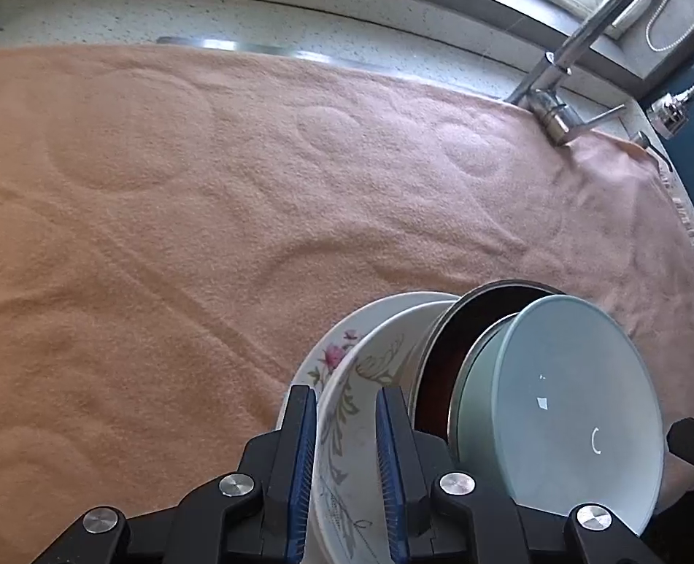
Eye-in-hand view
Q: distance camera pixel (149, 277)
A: 23.3cm
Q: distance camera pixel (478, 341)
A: 15.8cm
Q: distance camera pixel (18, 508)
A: 15.8cm
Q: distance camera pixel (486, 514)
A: 6.9cm
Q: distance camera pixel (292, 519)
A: 7.4cm
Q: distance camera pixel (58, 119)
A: 24.8cm
